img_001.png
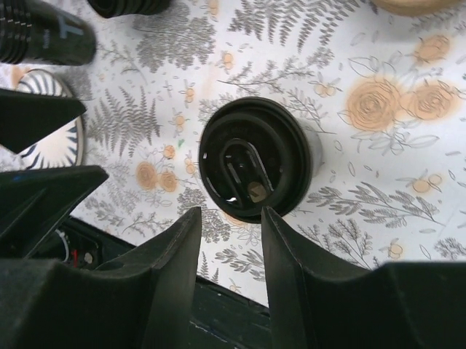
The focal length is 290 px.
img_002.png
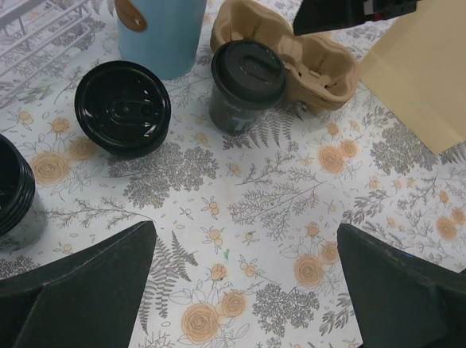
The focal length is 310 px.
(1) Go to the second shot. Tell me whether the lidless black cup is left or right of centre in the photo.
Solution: left
